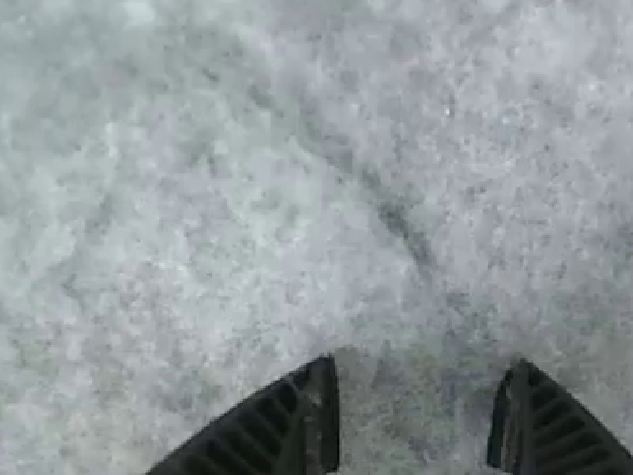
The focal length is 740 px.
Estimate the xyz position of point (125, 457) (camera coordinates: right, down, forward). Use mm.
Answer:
(-32, 37, 127)

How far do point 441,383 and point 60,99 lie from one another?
2.95 inches

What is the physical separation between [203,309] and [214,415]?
0.018m

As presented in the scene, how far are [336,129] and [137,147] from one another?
3.0 centimetres

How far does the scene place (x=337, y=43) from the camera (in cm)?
11.5

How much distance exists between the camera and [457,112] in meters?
0.116

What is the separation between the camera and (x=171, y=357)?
0.407 feet

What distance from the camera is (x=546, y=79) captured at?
0.115m

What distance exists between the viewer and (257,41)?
0.115 meters

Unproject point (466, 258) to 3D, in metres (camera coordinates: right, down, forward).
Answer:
(0.025, 0.003, 0.121)

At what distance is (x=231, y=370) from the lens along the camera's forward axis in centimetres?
12.4

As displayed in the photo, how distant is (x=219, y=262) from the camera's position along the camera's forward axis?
12.1cm

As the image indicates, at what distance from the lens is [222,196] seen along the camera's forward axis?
0.390 feet

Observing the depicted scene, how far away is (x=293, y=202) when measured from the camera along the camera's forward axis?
11.9 centimetres

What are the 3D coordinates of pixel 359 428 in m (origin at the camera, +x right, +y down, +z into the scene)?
(0.007, 0.033, 0.126)

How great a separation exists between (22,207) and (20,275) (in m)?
0.011

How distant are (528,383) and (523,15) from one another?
0.189ft

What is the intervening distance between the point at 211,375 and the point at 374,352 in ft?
0.089
